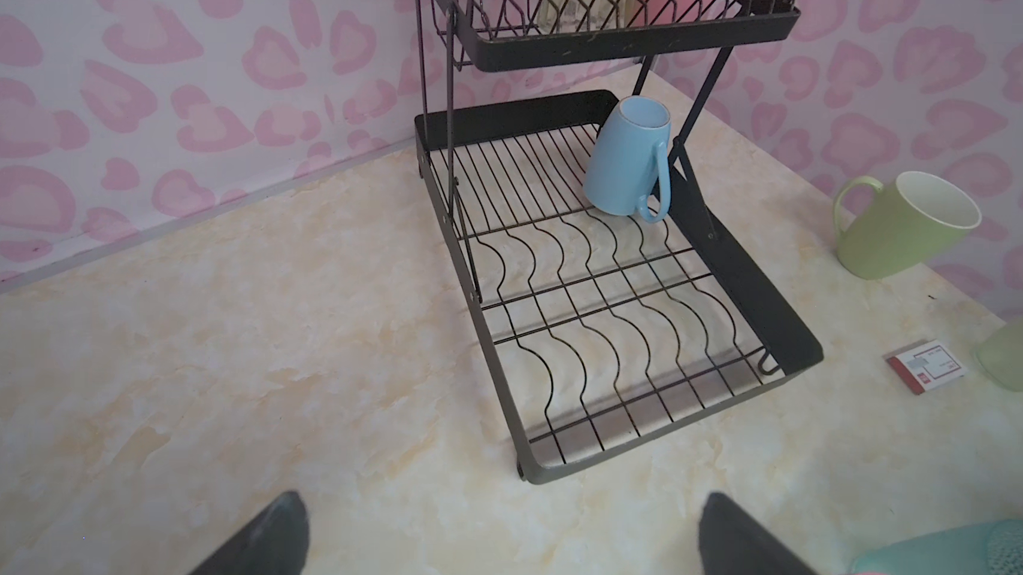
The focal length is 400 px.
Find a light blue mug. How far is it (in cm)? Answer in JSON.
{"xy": [627, 165], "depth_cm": 44.1}
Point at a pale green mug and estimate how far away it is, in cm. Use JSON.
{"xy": [919, 218], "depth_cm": 42.1}
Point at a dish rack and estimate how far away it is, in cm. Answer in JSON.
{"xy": [635, 325], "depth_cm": 41.2}
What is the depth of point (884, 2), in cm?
51.0
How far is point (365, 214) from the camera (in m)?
0.49
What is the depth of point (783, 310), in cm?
38.4
